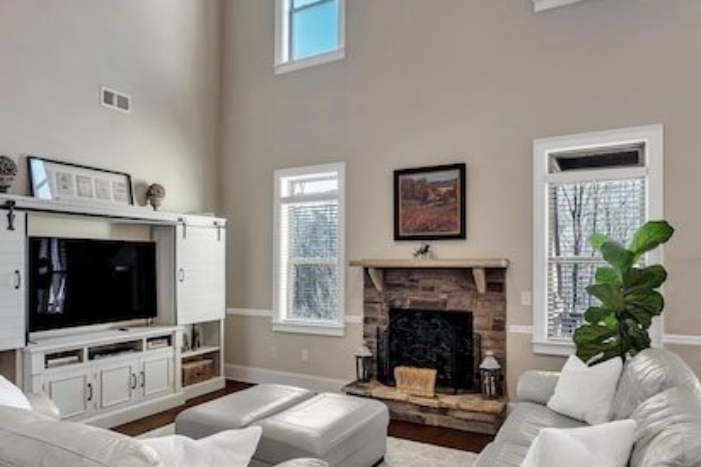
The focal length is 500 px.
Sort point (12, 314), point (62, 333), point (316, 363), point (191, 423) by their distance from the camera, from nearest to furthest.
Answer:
1. point (191, 423)
2. point (12, 314)
3. point (62, 333)
4. point (316, 363)

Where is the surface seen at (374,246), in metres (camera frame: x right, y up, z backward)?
(0.24, -0.15, -5.29)

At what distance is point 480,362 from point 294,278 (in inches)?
91.2

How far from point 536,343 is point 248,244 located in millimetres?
3438

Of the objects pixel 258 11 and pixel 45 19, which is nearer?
pixel 45 19

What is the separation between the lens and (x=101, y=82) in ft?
16.2

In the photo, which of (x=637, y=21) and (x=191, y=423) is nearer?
(x=191, y=423)

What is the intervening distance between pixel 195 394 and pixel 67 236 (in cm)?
210

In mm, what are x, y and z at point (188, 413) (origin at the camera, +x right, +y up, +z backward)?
(-1064, -1181, -3122)

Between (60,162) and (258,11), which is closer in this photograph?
(60,162)

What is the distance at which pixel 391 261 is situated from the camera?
498cm

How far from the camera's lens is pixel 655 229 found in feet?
11.9

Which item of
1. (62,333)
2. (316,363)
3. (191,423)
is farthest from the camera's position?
(316,363)

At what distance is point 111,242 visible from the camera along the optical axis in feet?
15.4

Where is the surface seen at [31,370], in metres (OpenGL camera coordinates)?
(-2.51, -1.08, -3.73)

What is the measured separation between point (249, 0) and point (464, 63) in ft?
9.72

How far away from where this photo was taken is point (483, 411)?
4258 millimetres

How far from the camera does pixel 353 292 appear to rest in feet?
17.6

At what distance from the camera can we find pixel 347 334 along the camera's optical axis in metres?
5.36

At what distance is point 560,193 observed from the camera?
4557mm

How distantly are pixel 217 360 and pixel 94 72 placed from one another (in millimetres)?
3288

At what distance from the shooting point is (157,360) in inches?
186

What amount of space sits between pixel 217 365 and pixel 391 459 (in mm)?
2748
